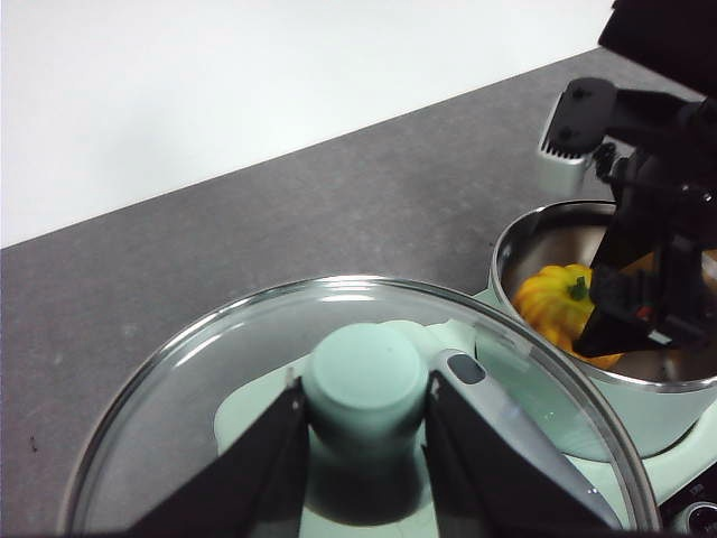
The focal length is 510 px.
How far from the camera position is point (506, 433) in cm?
16.5

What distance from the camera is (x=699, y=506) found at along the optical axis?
287mm

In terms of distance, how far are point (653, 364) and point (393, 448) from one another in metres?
0.309

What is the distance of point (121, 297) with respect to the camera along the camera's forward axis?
0.516 meters

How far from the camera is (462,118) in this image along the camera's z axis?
730mm

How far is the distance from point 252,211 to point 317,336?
1.462ft

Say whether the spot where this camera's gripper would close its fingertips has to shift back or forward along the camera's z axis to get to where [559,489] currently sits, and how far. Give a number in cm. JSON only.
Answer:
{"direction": "back", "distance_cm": 4.9}

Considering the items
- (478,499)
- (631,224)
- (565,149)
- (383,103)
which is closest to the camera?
(478,499)

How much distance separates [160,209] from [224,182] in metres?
0.085

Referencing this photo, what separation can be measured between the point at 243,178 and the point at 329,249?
0.610ft

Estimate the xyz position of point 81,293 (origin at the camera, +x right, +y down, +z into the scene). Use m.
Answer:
(-0.291, 0.024, 0.521)

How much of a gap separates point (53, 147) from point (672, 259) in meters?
0.576

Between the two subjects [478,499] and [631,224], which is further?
[631,224]

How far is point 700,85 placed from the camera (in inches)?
8.25

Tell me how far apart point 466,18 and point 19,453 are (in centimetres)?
70.7

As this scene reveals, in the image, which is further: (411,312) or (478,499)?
(411,312)

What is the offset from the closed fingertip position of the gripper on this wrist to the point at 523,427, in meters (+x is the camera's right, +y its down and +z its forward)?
(0.050, 0.022, 0.044)

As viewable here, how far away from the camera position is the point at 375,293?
0.192m

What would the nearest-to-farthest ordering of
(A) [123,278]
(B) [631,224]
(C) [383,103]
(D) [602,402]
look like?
(D) [602,402] → (B) [631,224] → (A) [123,278] → (C) [383,103]

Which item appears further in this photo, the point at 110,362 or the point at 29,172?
the point at 29,172

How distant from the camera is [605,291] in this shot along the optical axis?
0.278m

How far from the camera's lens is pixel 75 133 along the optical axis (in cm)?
54.5

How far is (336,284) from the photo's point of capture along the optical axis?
0.624 ft

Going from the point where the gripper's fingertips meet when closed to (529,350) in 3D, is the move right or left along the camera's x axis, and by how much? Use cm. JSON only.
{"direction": "right", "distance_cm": 5.4}

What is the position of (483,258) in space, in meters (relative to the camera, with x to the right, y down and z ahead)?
(0.121, -0.012, 0.531)

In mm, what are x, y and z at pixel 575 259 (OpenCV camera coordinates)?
(153, -7, 374)

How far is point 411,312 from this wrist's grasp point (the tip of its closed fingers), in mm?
70
